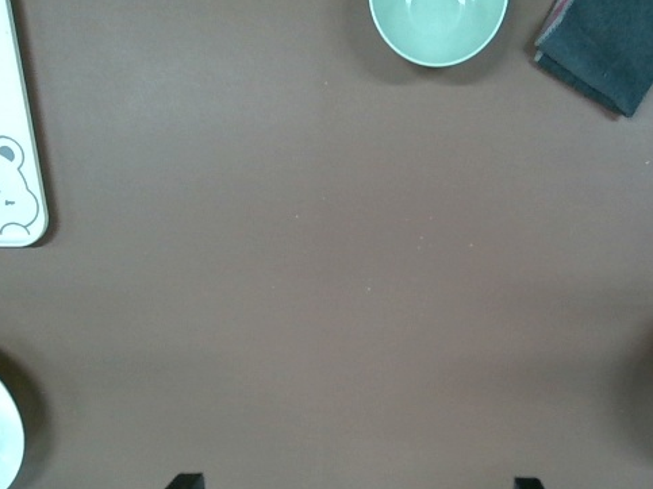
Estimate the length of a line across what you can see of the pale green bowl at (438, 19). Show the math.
Actual size ≈ 11.3 cm
Edges: (373, 20), (502, 20)
Apparent size = 502 - 373 = 129 px
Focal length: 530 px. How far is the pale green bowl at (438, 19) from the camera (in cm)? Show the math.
Distance = focal length × actual size / apparent size = 530 × 11.3 / 129 = 46.4 cm
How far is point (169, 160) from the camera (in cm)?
53.3
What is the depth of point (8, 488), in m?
0.633
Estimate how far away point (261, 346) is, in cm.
58.3
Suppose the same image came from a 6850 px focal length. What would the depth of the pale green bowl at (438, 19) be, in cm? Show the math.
Distance = focal length × actual size / apparent size = 6850 × 11.3 / 129 = 600.0 cm
